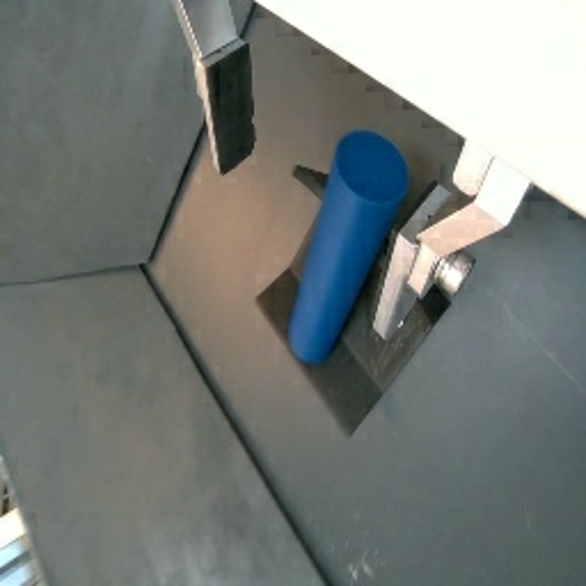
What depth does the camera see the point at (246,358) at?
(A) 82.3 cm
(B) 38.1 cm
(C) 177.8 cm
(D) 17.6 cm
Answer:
B
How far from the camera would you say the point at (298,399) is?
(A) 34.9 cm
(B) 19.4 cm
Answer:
A
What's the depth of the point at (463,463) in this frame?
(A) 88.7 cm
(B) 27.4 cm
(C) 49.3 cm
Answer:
B
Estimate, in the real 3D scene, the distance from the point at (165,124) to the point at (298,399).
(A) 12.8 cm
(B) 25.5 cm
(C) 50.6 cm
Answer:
B
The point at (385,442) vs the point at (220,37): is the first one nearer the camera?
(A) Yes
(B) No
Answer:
B
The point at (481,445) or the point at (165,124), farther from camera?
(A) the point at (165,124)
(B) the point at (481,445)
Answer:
A
